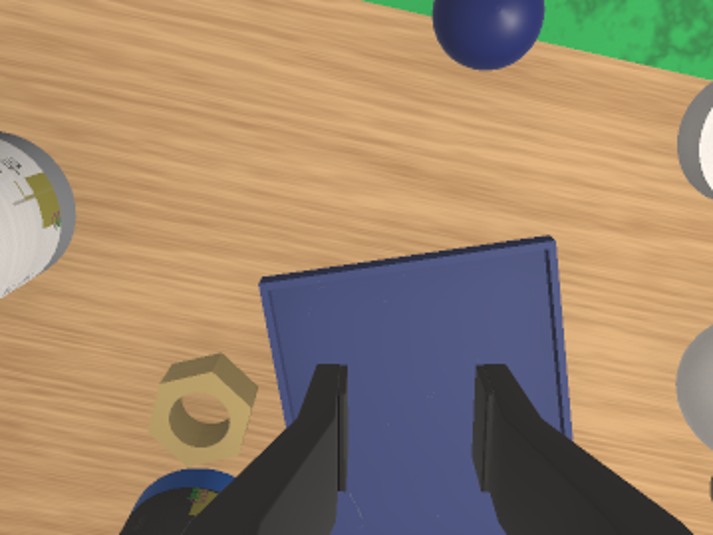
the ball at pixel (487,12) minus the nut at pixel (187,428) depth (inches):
-2.9
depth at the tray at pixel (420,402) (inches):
12.0
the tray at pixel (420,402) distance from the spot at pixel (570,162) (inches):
4.7
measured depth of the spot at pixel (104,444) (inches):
12.4
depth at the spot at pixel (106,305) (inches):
11.7
